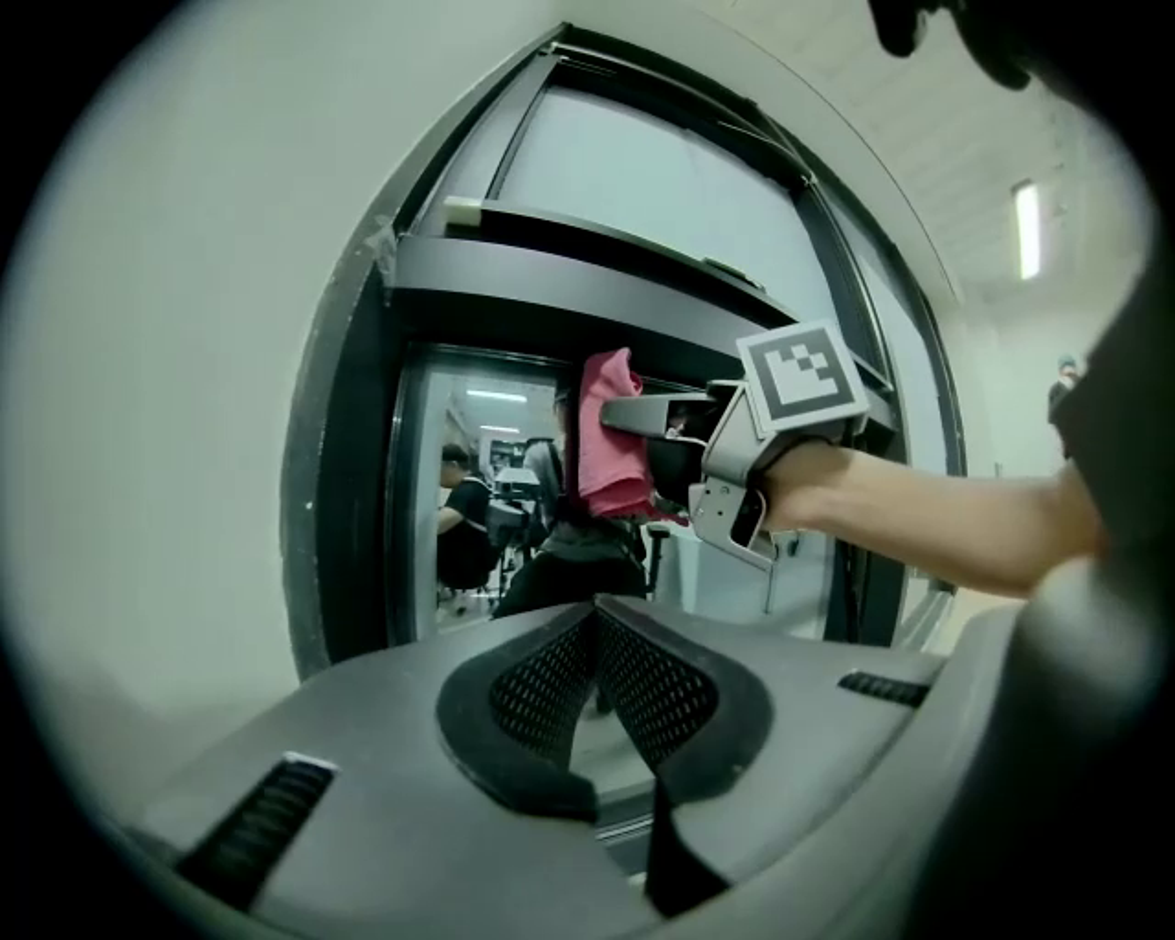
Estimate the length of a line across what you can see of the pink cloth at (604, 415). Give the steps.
Actual size ≈ 15.6 cm
Edges: (592, 357), (627, 515)
Size in the image = √((627 - 592)² + (515 - 357)²) = 162 px
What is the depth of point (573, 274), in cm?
22.2
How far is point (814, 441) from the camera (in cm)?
15.8
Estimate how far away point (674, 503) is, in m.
0.24
